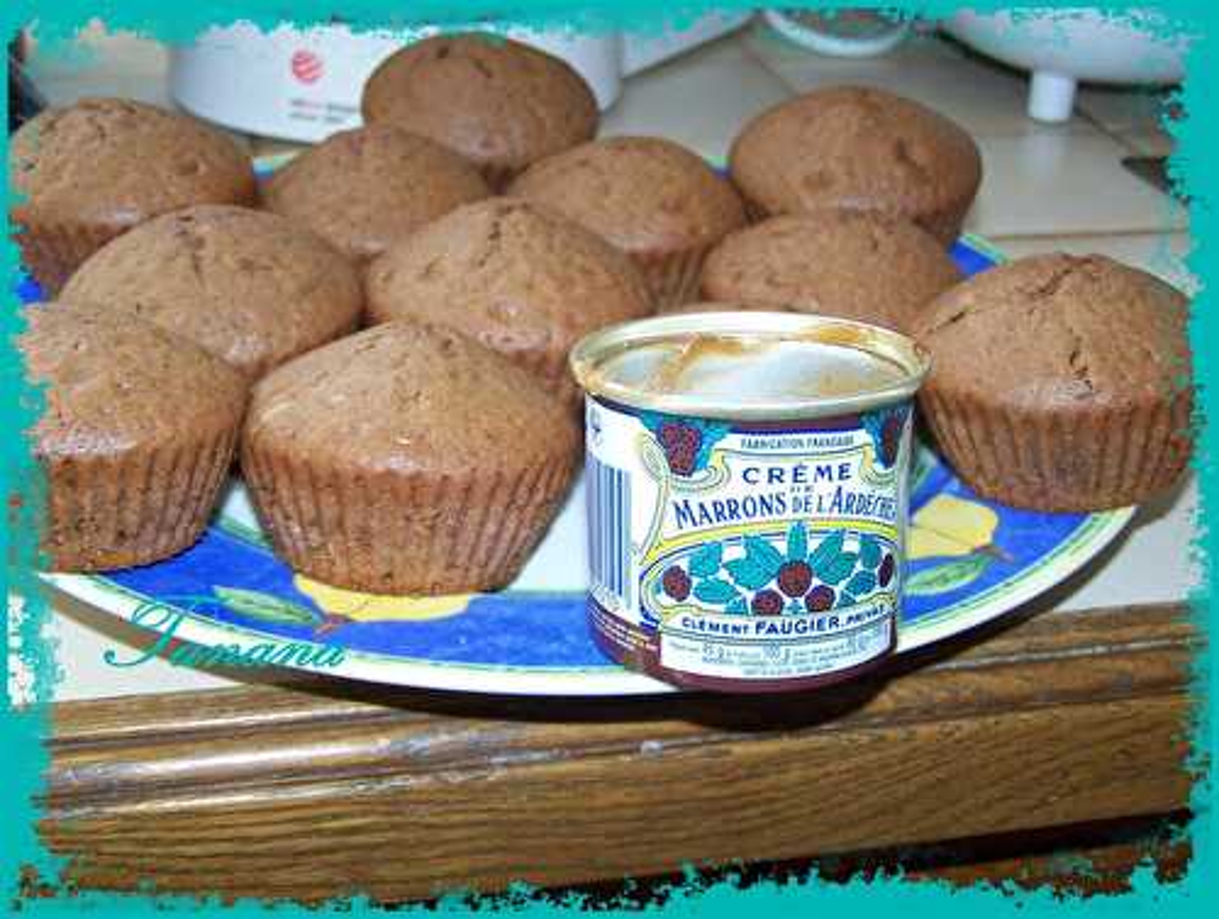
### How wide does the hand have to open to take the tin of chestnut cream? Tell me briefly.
Looks like 60mm.

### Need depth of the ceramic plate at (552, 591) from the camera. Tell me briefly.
Around 453mm.

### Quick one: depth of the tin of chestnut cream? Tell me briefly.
Maybe 399mm.

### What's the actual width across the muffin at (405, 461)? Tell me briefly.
Probably around 59mm.

